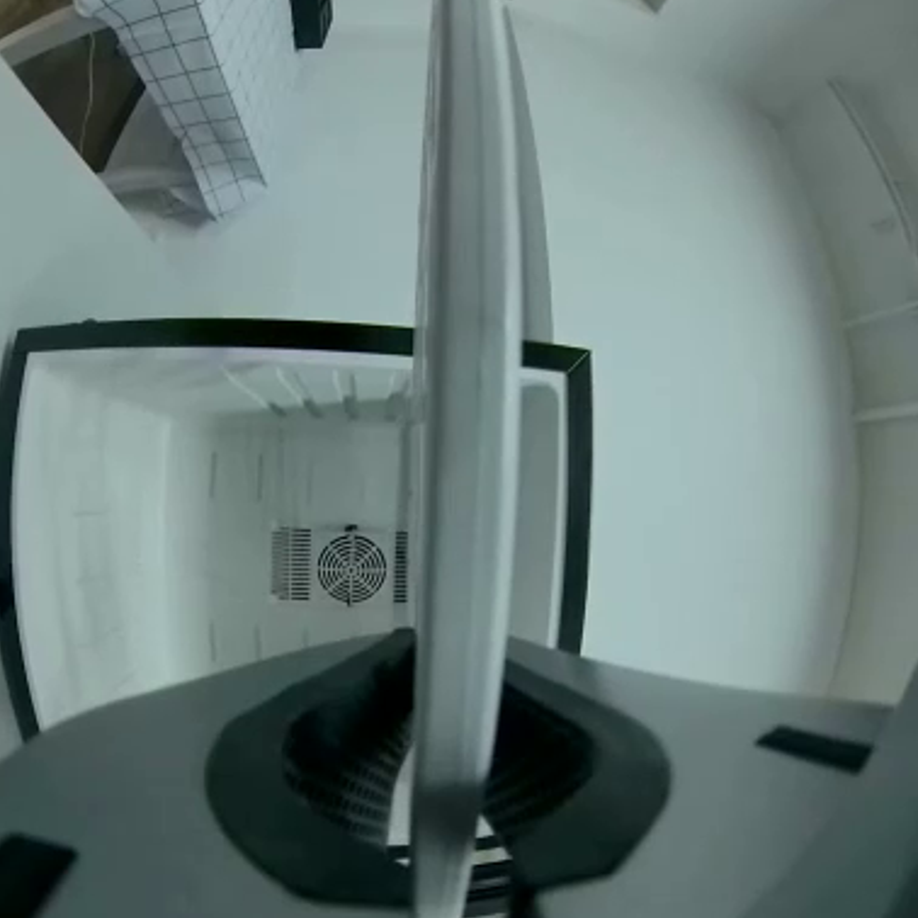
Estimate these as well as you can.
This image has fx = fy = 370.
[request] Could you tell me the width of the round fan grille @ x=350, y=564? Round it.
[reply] Approximately 8 cm.
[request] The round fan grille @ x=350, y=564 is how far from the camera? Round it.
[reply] 43 cm.
